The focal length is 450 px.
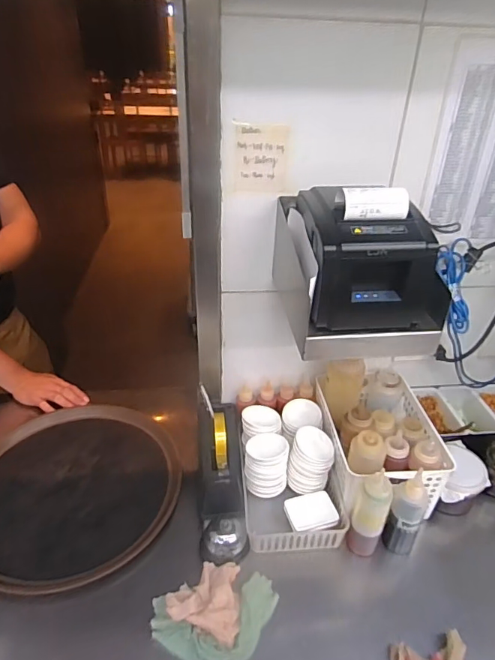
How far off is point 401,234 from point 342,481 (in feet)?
1.431

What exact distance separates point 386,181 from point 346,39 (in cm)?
21.1

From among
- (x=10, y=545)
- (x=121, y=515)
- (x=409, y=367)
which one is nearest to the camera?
(x=10, y=545)

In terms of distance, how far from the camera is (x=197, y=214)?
711mm

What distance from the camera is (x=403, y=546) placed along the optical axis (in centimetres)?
75.0

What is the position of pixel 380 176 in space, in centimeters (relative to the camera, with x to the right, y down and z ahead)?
(21.2, -24.4, 71.8)

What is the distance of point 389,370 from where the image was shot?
2.912ft

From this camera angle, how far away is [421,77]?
652mm

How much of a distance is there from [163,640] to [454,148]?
2.785 feet

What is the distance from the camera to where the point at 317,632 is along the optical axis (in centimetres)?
65.2

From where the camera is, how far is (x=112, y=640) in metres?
0.632

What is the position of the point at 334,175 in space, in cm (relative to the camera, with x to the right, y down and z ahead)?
(13.6, -24.3, 70.8)

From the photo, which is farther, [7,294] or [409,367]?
[7,294]

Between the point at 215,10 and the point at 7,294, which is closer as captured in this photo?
the point at 215,10

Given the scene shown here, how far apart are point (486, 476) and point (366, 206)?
54.6 cm

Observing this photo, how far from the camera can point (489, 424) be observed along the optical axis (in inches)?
36.07

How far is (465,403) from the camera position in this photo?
3.174 feet

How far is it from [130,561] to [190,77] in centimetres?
72.6

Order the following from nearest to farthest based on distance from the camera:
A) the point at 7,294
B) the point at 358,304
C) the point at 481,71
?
the point at 358,304, the point at 481,71, the point at 7,294

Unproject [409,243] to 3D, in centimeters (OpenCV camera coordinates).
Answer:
(18.9, -10.1, 52.8)

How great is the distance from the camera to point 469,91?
668mm

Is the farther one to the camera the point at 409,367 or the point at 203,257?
the point at 409,367

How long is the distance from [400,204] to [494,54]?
30.8 centimetres
